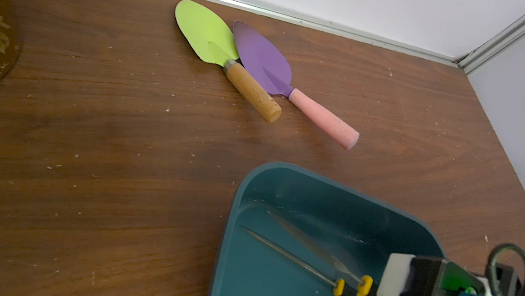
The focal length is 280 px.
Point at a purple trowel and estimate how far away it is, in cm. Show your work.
Pixel: (265, 63)
Edges: (233, 29), (348, 149)
Span in the image = √((348 − 233)² + (149 − 29)²) = 166 px
Physical span ≈ 20.9 cm
Depth = focal length × physical span / span in the image = 280 × 20.9 / 166 = 35.3 cm
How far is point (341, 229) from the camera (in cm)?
32.8
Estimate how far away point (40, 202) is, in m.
0.223
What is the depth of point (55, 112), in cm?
25.2
